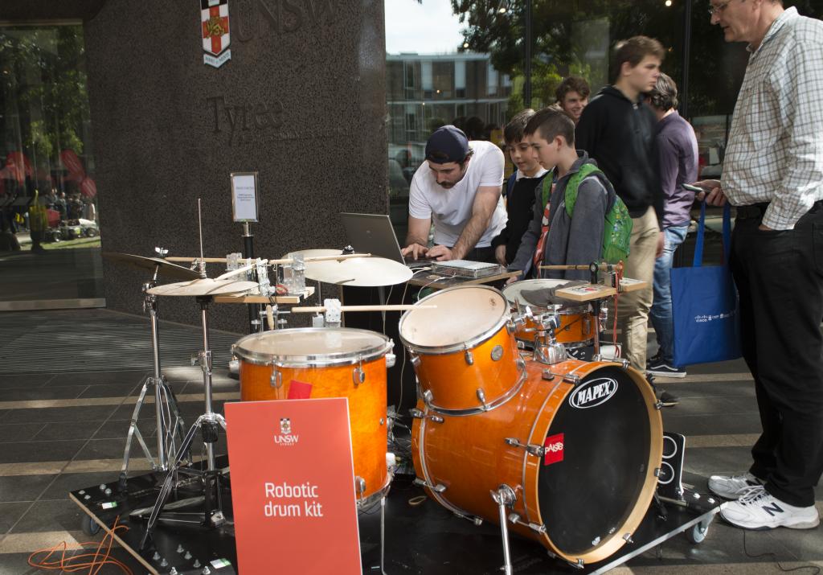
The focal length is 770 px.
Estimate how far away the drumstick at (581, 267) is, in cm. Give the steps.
Edges: (538, 267), (623, 267)
Physical span ≈ 35.1 cm
Span in pixels = 623 − 538 = 85 px
Depth = focal length × physical span / span in pixels = 770 × 35.1 / 85 = 318.0 cm
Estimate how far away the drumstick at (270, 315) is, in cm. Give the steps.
Edges: (268, 304), (271, 330)
Physical span ≈ 10.1 cm
Span in pixels = √((271 − 268)² + (330 − 304)²) = 26 px
Depth = focal length × physical span / span in pixels = 770 × 10.1 / 26 = 299.1 cm
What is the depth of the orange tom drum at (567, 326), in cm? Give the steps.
Edges: (511, 306), (590, 306)
Physical span ≈ 33.3 cm
Span in pixels = 590 − 511 = 79 px
Depth = focal length × physical span / span in pixels = 770 × 33.3 / 79 = 324.6 cm
